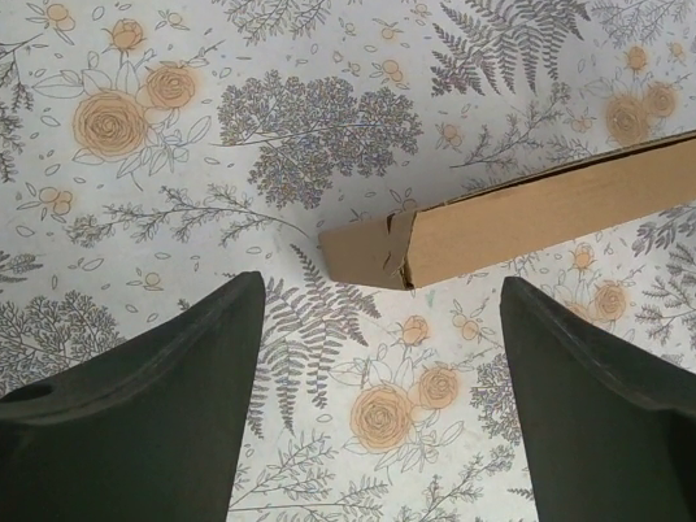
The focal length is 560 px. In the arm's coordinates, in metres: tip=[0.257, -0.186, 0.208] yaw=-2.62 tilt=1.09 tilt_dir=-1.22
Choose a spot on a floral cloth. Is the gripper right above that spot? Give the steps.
Floral cloth: pixel (166, 81)
Spot straight below the gripper: (286, 305)
Gap right in the image ≈ -0.077 m
Gap up in the image ≈ 0.132 m
Image right, in the arm's axes = (cos(yaw), sin(yaw)) = (cos(-2.62), sin(-2.62)) = (-0.867, -0.498)
Image up, in the arm's axes = (-sin(yaw), cos(yaw)) = (0.498, -0.867)
Move = gap right * image right + gap up * image up = -0.077 * (-0.867, -0.498) + 0.132 * (0.498, -0.867) = (0.132, -0.076) m
Goal = tip + move = (0.257, -0.186) + (0.132, -0.076) = (0.389, -0.262) m
Length of the move = sqrt(0.132^2 + (-0.076)^2) = 0.152 m
Lined up (within 0.02 m)? 0.152 >= 0.02, so no
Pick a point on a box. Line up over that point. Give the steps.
Box: pixel (404, 249)
Spot straight below the gripper: (286, 305)
Gap right in the image ≈ 0.022 m
Gap up in the image ≈ 0.016 m
Image right, in the arm's axes = (cos(yaw), sin(yaw)) = (cos(-2.62), sin(-2.62)) = (-0.867, -0.498)
Image up, in the arm's axes = (-sin(yaw), cos(yaw)) = (0.498, -0.867)
Move = gap right * image right + gap up * image up = 0.022 * (-0.867, -0.498) + 0.016 * (0.498, -0.867) = (-0.011, -0.025) m
Goal = tip + move = (0.257, -0.186) + (-0.011, -0.025) = (0.246, -0.211) m
Length of the move = sqrt((-0.011)^2 + (-0.025)^2) = 0.027 m
Lined up already (within 0.02 m)? 0.027 >= 0.02, so no
